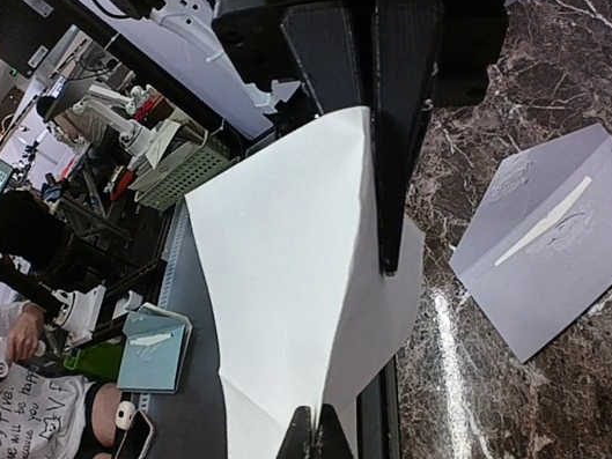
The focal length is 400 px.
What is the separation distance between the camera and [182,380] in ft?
1.88

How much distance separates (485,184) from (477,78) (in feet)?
0.94

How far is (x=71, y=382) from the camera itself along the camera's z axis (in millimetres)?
861

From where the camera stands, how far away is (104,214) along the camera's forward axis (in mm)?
3268

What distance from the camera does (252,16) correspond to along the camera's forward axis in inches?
4.66

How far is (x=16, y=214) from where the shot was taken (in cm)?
205.5

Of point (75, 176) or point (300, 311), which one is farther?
point (75, 176)

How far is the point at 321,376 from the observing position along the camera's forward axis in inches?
3.64

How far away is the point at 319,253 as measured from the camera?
0.10m

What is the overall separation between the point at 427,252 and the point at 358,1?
33.5 centimetres

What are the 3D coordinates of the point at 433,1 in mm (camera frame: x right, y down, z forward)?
(37, -66, 98)

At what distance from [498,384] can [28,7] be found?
101.0 cm

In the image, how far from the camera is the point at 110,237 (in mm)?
3252

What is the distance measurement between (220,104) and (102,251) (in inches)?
97.58

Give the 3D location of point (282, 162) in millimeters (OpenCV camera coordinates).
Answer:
(-7, -19, 112)

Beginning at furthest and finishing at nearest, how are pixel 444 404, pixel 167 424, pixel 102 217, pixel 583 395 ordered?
pixel 102 217 → pixel 167 424 → pixel 444 404 → pixel 583 395

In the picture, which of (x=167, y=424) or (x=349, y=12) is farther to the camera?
(x=167, y=424)

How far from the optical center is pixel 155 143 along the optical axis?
87.0cm

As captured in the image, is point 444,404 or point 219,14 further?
point 444,404

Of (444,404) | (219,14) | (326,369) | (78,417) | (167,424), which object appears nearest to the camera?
(326,369)

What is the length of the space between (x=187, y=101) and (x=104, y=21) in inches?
9.05

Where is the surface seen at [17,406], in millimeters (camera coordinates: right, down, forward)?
(-709, 439, 733)

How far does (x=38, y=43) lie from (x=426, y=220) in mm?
824
